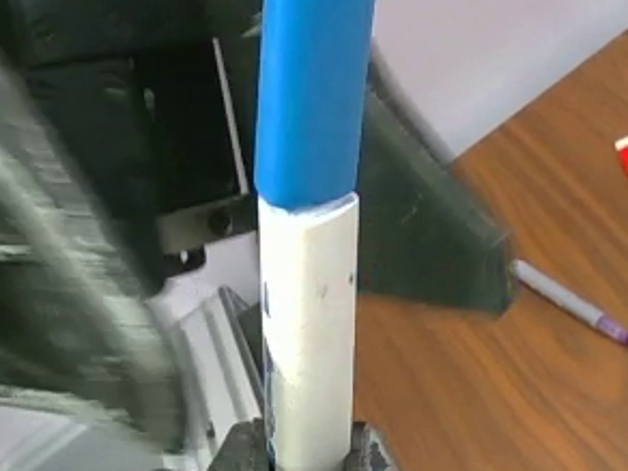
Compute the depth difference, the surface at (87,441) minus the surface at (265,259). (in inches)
23.5 in
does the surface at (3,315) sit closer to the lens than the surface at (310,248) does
no
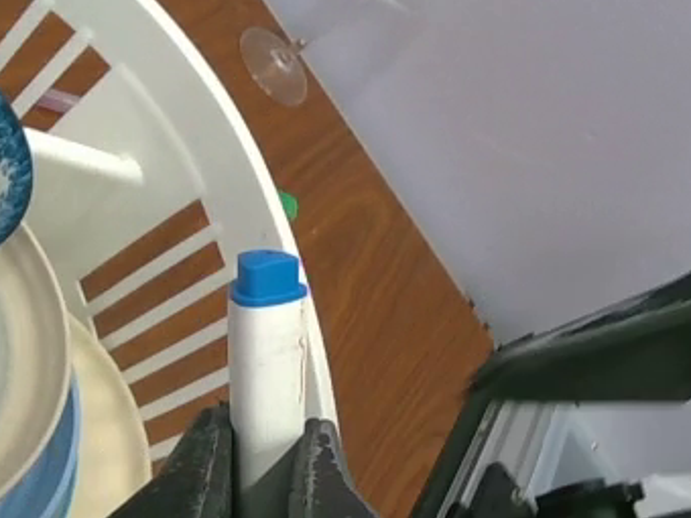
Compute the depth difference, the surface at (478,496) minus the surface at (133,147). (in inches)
11.4 in
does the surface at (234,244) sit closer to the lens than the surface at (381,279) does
yes
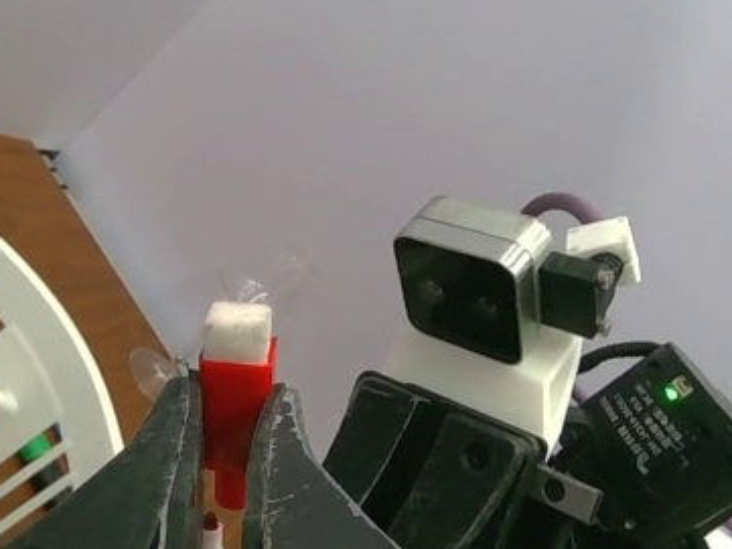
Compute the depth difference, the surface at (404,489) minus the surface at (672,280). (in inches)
-22.7 in
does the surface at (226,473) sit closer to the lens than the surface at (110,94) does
yes
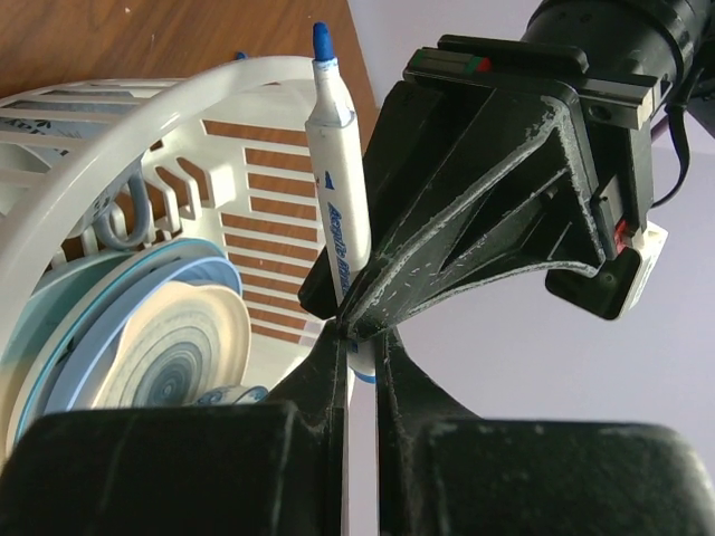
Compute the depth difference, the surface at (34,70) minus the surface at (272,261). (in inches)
-6.8 in
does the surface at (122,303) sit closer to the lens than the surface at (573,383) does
yes
